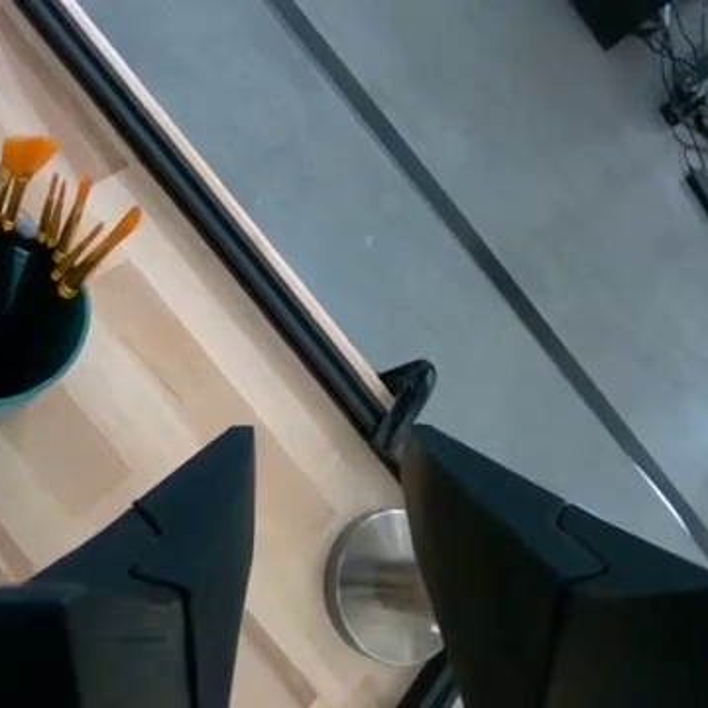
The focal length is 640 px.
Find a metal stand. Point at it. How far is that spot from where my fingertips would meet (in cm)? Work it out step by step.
Where the fingertips would meet: pixel (345, 458), depth ≈ 10.9 cm
Metal stand: pixel (374, 589), depth ≈ 41.2 cm
Forward = object depth - fingertip depth = 41.2 - 10.9 = 30.3 cm
Right of the fingertips ≈ 4.9 cm
Down from the fingertips ≈ 13.6 cm
Straight-line distance = √(forward² + right² + down²) = √(30.3² + 4.9² + 13.6²) = 33.6 cm
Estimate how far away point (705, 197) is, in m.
2.25
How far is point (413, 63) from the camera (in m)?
1.86
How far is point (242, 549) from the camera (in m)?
0.09
